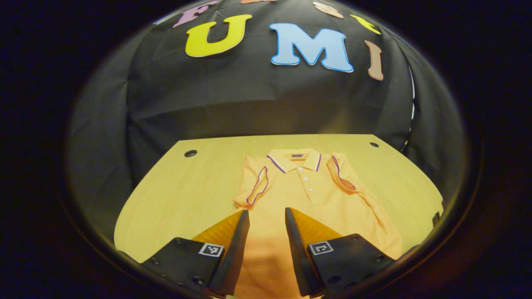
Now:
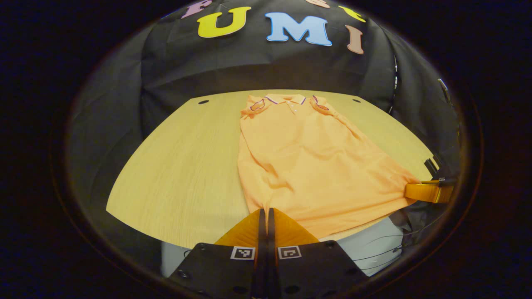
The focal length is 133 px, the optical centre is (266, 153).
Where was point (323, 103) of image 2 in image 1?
[344, 168]
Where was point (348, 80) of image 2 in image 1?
[366, 117]
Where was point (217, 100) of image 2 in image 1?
[207, 151]
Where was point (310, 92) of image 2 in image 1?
[323, 138]
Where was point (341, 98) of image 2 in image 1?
[357, 142]
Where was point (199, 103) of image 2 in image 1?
[186, 154]
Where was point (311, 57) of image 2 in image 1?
[328, 90]
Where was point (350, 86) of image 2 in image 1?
[368, 123]
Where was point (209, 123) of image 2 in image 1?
[191, 207]
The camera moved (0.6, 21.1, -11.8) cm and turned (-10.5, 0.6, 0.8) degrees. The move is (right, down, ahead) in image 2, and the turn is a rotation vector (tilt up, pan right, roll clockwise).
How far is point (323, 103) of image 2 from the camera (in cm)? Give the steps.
Same point in image 1: (344, 168)
Lens distortion: too large to triangulate
Depth ≈ 47.1 cm
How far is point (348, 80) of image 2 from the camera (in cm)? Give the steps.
Same point in image 1: (366, 117)
Lens distortion: too large to triangulate
Depth ≈ 63.1 cm
